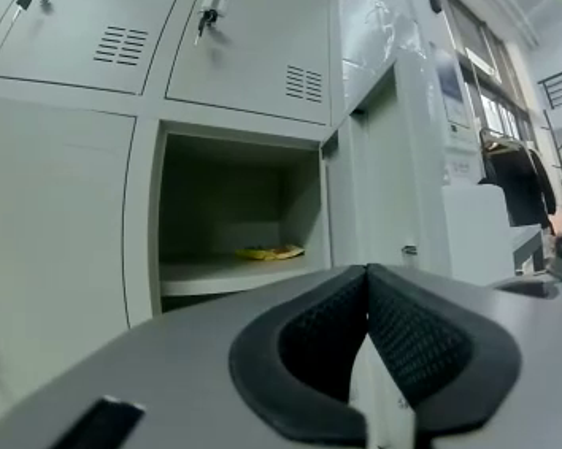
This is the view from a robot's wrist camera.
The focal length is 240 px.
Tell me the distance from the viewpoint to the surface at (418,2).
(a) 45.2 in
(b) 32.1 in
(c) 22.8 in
a
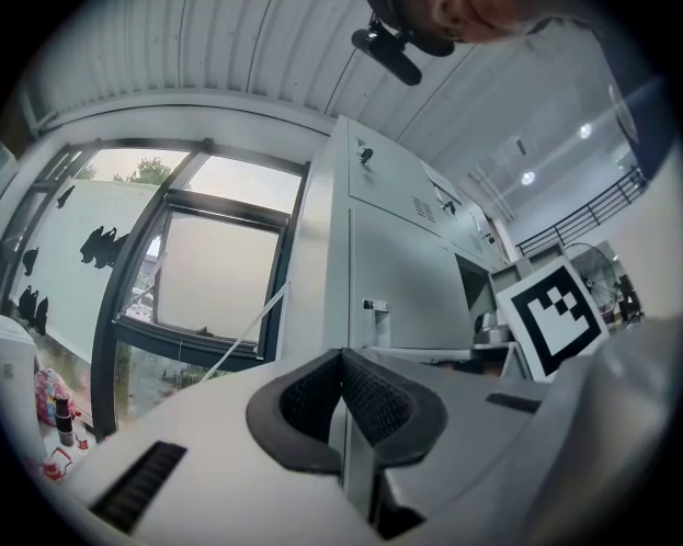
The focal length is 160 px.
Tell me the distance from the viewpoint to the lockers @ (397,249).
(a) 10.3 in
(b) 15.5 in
a
